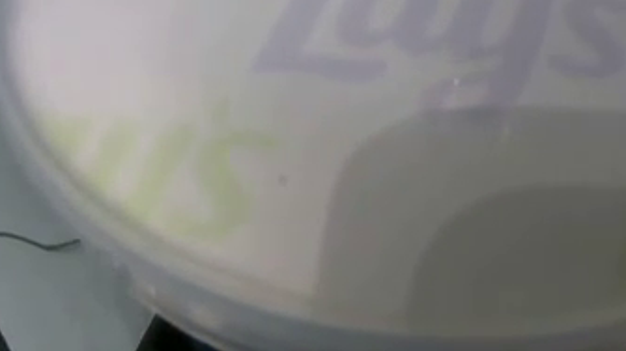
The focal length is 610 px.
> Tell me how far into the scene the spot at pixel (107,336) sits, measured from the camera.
The camera is 122.7 centimeters from the spot at pixel (107,336).
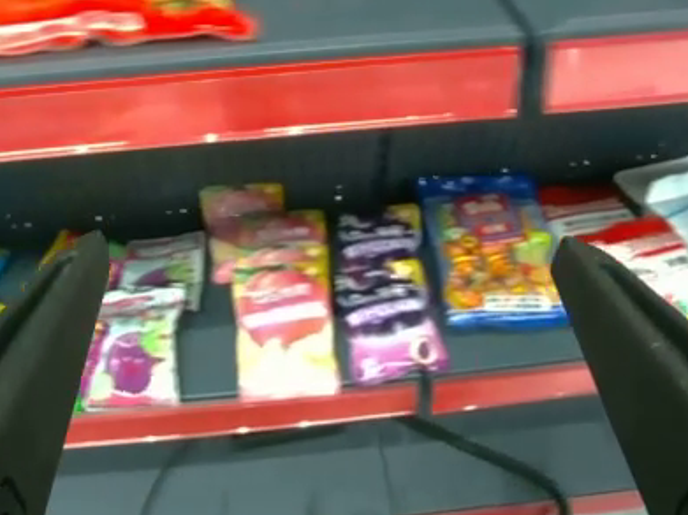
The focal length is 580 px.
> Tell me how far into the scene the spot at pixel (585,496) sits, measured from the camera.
The camera is 98.9 centimeters from the spot at pixel (585,496).
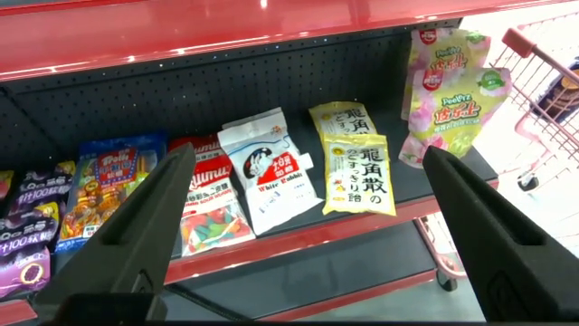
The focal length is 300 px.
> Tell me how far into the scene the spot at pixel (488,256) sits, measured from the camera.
The camera is 9.0 centimeters from the spot at pixel (488,256).
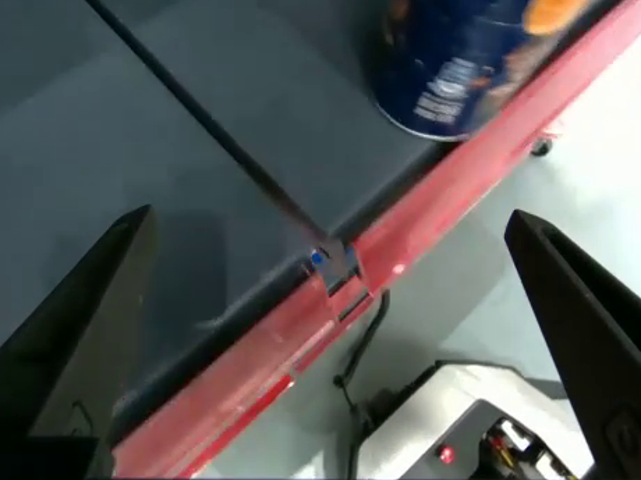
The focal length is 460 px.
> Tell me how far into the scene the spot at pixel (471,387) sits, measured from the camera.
The camera is 93.5 centimeters from the spot at pixel (471,387).
